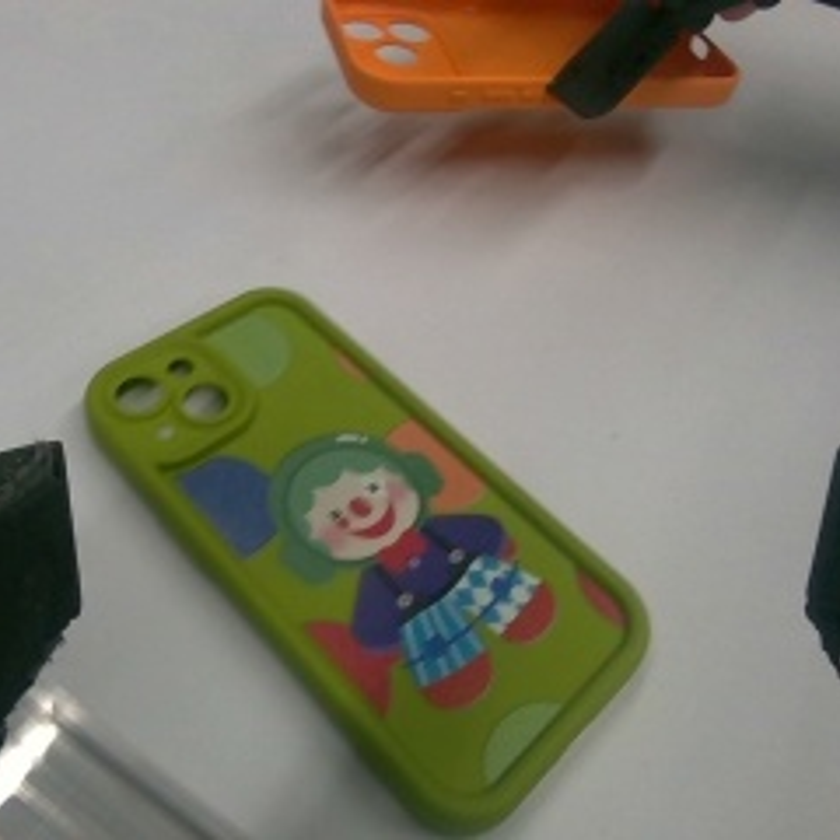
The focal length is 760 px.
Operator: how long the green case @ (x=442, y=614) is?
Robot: approx. 14.9 centimeters
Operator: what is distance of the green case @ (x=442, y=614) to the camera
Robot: approx. 18.1 centimeters
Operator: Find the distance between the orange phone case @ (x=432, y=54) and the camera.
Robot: approx. 28.7 centimeters
